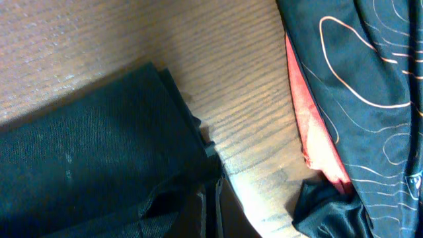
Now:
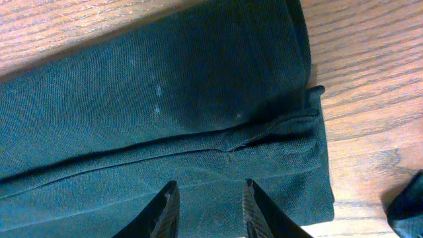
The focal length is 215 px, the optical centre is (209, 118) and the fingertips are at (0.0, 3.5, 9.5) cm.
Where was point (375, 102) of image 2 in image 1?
[255, 138]
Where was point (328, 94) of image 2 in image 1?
[219, 141]
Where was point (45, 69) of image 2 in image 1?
out of view
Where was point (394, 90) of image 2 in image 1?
[264, 128]
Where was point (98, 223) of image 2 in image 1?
out of view
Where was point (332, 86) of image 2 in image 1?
[220, 134]
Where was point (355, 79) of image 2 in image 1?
[235, 126]
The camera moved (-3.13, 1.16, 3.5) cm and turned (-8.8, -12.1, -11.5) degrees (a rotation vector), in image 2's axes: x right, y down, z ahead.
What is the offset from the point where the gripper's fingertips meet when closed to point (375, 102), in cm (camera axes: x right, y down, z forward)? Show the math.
Match in image 1: (255, 138)
Lens distortion: small
Without the rotation = (255, 138) rotated by (8.8, 12.1, 11.5) degrees = (303, 119)
Disparity in x = 303 - 375 = -72 px
Pixels from centre = 303 - 209 = 94 px
Depth = (focal length · move right - pixels from centre · move ahead) / disparity = (215 · (-3.13) - 94 · 3.5) / (-72) = (-672.95 - 329) / (-72) = -1001.95 / (-72) = 13.9 cm
Right of the camera ≈ 10.9 cm
Down from the camera ≈ -1.0 cm
Offset = (right, down, depth) - fingertips = (10.9, -1.0, 13.9) - (0.0, 3.5, 9.5) = (10.9, -4.5, 4.4) cm
If I closed now, would that point be between the fingertips? no
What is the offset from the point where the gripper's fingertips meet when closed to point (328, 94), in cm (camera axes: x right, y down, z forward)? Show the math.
Match in image 1: (219, 141)
Lens distortion: small
Without the rotation = (219, 141) rotated by (8.8, 12.1, 11.5) degrees = (264, 114)
Disparity in x = 264 - 328 = -64 px
Pixels from centre = 264 - 209 = 55 px
Depth = (focal length · move right - pixels from centre · move ahead) / disparity = (215 · (-3.13) - 55 · 3.5) / (-64) = (-672.95 - 192.5) / (-64) = -865.45 / (-64) = 13.5 cm
Right of the camera = (x - centre x) · depth / focal length = (328 - 209) · 13.5 / 215 = 7.5 cm
Down from the camera = (y - centre y) · depth / focal length = (94 - 118) · 13.5 / 215 = -1.5 cm
Offset = (right, down, depth) - fingertips = (7.5, -1.5, 13.5) - (0.0, 3.5, 9.5) = (7.5, -5.0, 4.0) cm
If I closed now, would that point be between the fingertips? no
